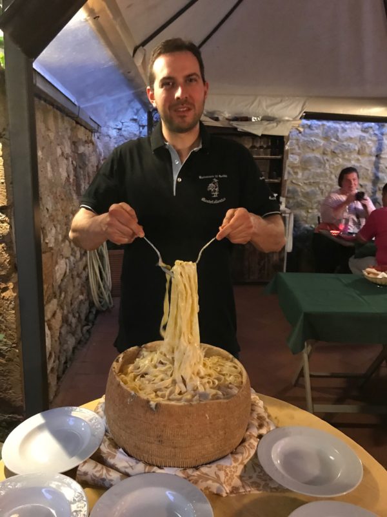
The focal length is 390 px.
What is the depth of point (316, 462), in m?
0.87
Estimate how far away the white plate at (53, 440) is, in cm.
91.9
